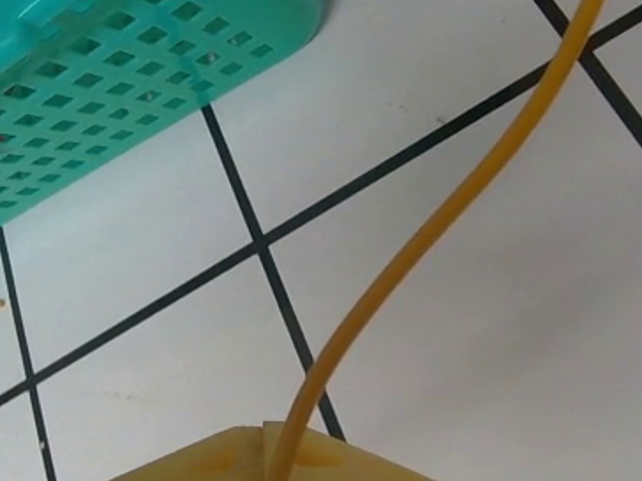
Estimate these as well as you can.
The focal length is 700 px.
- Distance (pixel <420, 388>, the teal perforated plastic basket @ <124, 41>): 0.111 m
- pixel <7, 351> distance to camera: 0.243 m
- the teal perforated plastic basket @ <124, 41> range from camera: 0.156 m
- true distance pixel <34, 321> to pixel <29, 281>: 0.016 m
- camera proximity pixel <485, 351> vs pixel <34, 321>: pixel <485, 351>
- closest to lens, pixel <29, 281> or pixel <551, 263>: pixel <551, 263>
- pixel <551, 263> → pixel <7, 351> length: 0.185 m
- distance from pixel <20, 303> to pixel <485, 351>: 0.165 m
